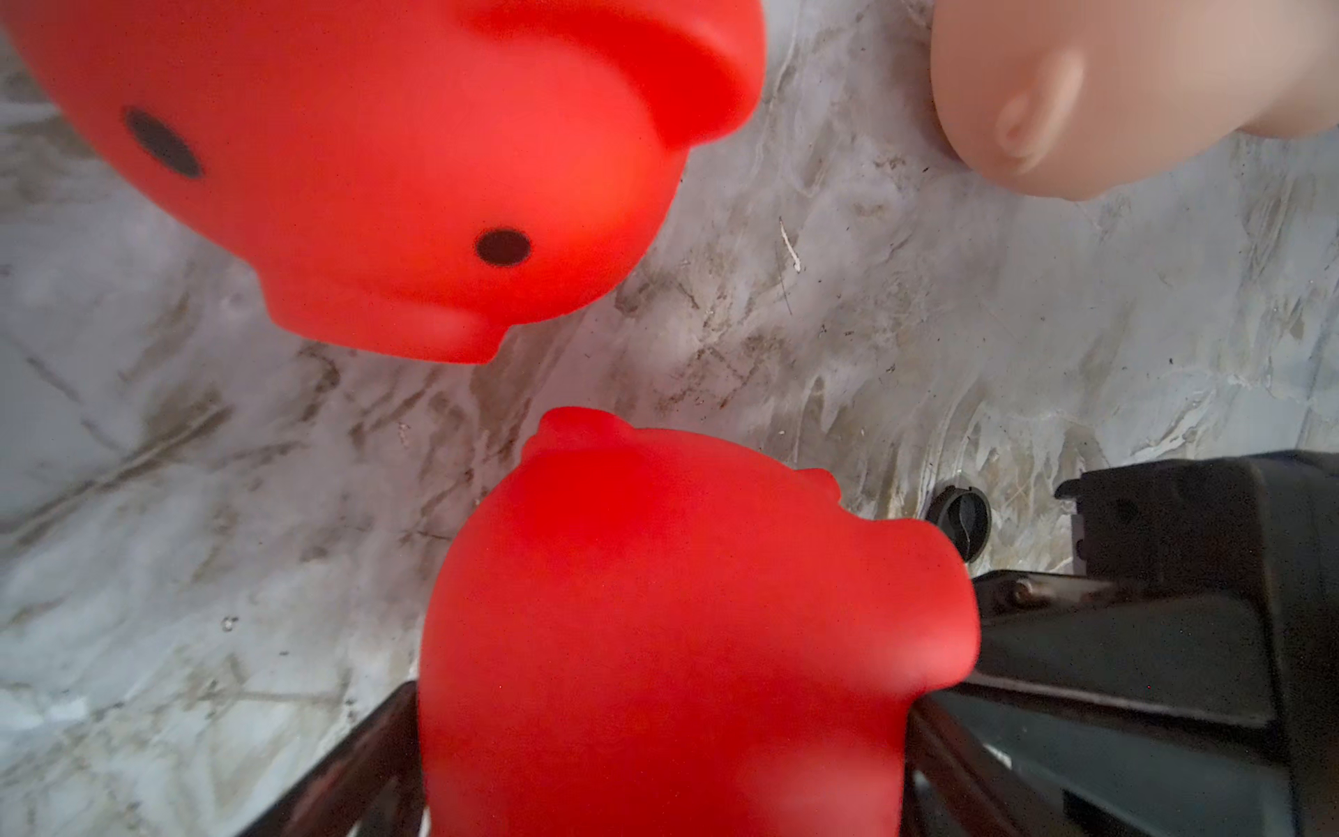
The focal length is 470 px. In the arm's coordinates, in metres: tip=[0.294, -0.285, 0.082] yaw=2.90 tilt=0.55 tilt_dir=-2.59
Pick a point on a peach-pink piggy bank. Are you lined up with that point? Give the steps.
Peach-pink piggy bank: pixel (1086, 93)
Going straight down, the gripper lands at: (661, 701)
Gap right in the image ≈ 0.129 m
Gap up in the image ≈ 0.135 m
Image right, in the arm's axes = (cos(yaw), sin(yaw)) = (cos(2.90), sin(2.90)) = (-0.971, 0.239)
Image up, in the arm's axes = (-sin(yaw), cos(yaw)) = (-0.239, -0.971)
Move = gap right × image right + gap up × image up = 0.129 × (-0.971, 0.239) + 0.135 × (-0.239, -0.971) = (-0.158, -0.100) m
Goal = tip + move = (0.294, -0.285) + (-0.158, -0.100) = (0.136, -0.385) m
Length of the move = √((-0.158)² + (-0.100)²) = 0.187 m
Lined up (within 0.02 m)? 0.187 ≥ 0.02, so no
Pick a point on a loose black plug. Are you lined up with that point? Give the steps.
Loose black plug: pixel (957, 516)
Going straight down, the gripper lands at: (661, 701)
Gap right in the image ≈ 0.170 m
Gap up in the image ≈ 0.004 m
Image right, in the arm's axes = (cos(yaw), sin(yaw)) = (cos(2.90), sin(2.90)) = (-0.971, 0.239)
Image up, in the arm's axes = (-sin(yaw), cos(yaw)) = (-0.239, -0.971)
Move = gap right × image right + gap up × image up = 0.170 × (-0.971, 0.239) + 0.004 × (-0.239, -0.971) = (-0.166, 0.037) m
Goal = tip + move = (0.294, -0.285) + (-0.166, 0.037) = (0.128, -0.248) m
Length of the move = √((-0.166)² + 0.037²) = 0.170 m
Lined up (within 0.02 m)? 0.170 ≥ 0.02, so no
